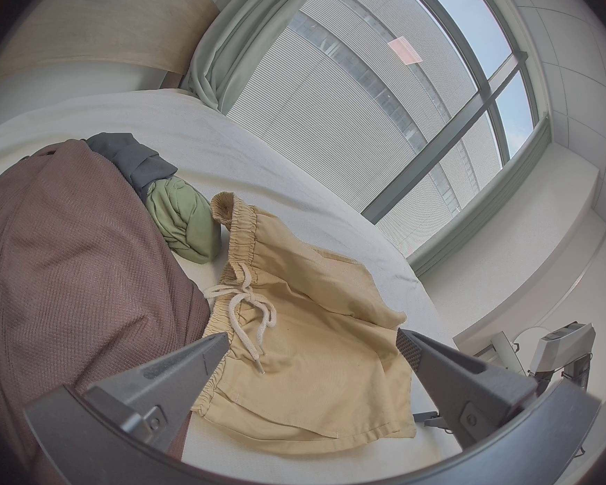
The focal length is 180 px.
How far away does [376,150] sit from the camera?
3.913ft

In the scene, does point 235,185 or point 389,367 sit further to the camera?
point 235,185

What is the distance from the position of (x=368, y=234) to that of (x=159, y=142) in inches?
38.55

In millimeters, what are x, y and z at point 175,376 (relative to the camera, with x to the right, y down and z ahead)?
(-43, 45, 44)

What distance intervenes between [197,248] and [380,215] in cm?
143.7

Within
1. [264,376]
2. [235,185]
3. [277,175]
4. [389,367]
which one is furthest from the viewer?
[277,175]

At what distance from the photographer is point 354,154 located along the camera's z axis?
120.0 centimetres

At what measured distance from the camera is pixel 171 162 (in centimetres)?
28.5

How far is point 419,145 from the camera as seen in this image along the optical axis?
117.8 cm

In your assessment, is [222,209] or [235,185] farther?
[235,185]

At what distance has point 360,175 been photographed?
51.59 inches

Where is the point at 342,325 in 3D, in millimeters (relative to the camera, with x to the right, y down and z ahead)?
(65, 136, 273)

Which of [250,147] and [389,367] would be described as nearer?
[389,367]

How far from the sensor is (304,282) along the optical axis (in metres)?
0.230

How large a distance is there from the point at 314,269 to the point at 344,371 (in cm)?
16.4

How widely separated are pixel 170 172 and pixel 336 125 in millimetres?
1148

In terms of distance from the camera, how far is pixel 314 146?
113.5 centimetres

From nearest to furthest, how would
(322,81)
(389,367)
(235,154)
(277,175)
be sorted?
(389,367)
(235,154)
(277,175)
(322,81)

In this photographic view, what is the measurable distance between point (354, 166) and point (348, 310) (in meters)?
1.240

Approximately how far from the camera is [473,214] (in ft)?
4.403

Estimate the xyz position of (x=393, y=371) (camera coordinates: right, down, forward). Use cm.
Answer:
(18.2, 26.4, 29.3)

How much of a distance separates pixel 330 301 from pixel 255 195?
30.3 cm

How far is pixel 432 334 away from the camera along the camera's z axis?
57.5cm
